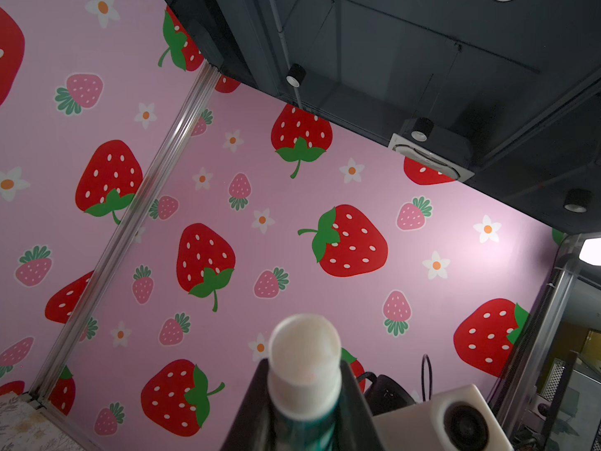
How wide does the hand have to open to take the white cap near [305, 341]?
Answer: 0.017m
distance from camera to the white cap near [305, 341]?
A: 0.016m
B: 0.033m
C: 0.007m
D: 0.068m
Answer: D
